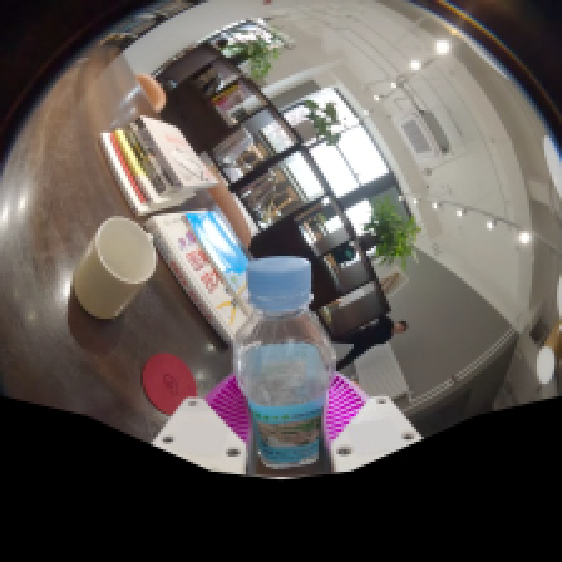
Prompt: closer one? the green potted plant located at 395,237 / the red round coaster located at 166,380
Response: That's the red round coaster.

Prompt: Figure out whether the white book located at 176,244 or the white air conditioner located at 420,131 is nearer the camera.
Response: The white book, I think.

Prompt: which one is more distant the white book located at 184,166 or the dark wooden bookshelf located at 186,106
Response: The dark wooden bookshelf is further away.

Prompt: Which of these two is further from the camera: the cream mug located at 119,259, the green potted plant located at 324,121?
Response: Probably the green potted plant.

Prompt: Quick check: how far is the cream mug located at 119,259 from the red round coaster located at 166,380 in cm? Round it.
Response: Approximately 16 cm.

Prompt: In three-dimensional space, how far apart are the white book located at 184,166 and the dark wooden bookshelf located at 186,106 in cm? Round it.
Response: The distance is about 136 cm.

